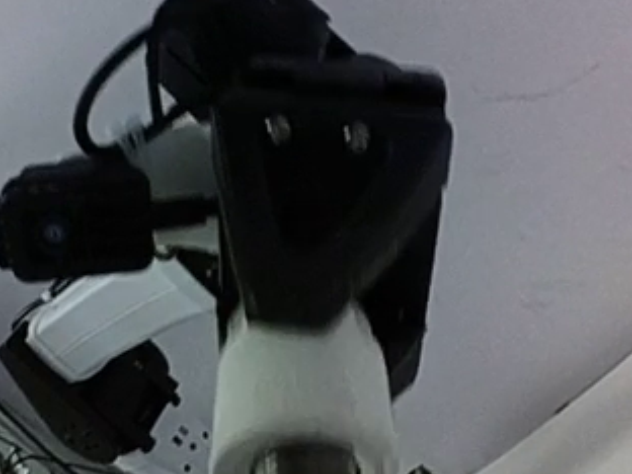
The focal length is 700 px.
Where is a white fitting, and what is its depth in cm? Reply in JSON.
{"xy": [290, 387], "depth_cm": 13.0}
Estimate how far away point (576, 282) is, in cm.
66.3
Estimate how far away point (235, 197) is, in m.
0.167
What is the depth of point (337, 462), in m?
0.124
